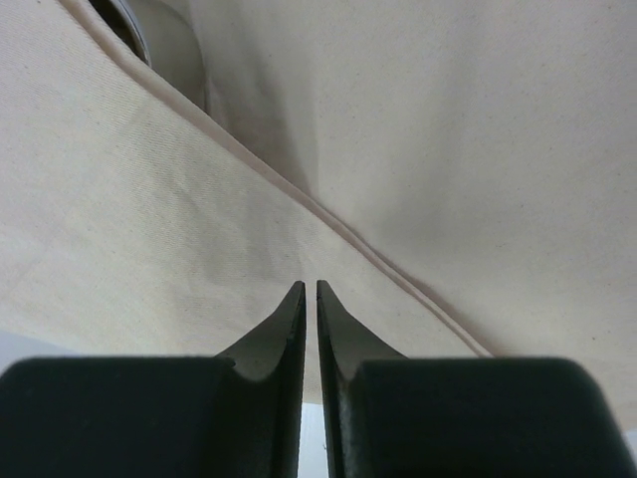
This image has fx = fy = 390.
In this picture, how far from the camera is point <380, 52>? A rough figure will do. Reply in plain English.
The camera sees point <380, 52> at a depth of 14 cm.
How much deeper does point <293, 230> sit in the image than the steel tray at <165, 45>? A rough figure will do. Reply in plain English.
Point <293, 230> is farther from the camera than the steel tray at <165, 45> by 4 cm.
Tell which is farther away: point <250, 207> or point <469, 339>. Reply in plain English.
Checking point <250, 207> against point <469, 339>, the farther from the camera turns out to be point <469, 339>.
